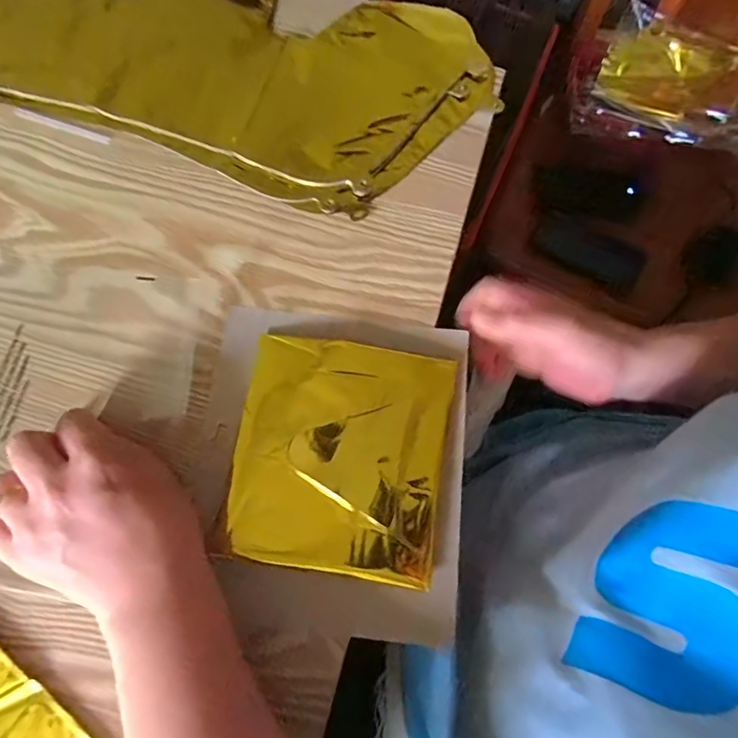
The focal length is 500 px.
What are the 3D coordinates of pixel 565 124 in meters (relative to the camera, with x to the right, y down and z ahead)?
(0.297, -0.371, 0.772)

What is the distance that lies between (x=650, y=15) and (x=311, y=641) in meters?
1.007

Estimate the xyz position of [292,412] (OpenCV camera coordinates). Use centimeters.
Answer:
(-4.8, 2.7, 30.6)

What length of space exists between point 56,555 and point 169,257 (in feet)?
0.672

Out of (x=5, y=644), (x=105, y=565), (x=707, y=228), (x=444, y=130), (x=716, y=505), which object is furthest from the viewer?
(x=707, y=228)

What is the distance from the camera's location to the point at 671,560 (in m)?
0.194

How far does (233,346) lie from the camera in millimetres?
332

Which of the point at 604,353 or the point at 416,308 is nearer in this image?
the point at 604,353

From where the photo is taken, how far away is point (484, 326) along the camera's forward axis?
308 millimetres

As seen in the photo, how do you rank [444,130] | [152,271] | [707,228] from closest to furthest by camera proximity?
[152,271] → [444,130] → [707,228]

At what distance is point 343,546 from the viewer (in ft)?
0.932

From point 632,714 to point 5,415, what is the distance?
0.356 metres

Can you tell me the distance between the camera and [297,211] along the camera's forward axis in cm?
36.8

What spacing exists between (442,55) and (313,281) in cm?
23.6

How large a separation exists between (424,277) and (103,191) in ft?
0.810

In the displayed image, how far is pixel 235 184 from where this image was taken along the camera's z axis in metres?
0.371

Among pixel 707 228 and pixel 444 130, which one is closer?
pixel 444 130

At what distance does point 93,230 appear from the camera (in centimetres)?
35.5

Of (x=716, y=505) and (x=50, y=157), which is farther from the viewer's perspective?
(x=50, y=157)

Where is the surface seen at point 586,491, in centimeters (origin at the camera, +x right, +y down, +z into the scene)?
(12.0, 6.8, 28.1)

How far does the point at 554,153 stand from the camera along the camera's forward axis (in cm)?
80.3

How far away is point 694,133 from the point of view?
743mm
